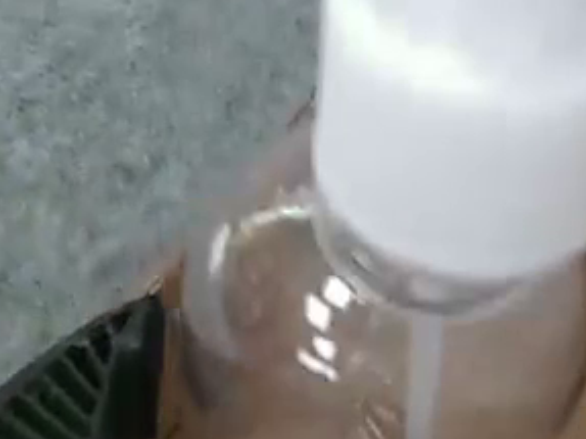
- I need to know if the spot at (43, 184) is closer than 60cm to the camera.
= Yep.
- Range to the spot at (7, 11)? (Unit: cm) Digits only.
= 31.0
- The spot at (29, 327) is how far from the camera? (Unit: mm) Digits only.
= 254
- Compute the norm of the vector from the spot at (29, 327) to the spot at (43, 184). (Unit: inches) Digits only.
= 1.9
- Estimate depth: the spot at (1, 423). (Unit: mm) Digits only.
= 100
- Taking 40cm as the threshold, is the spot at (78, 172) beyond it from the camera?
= Nope.
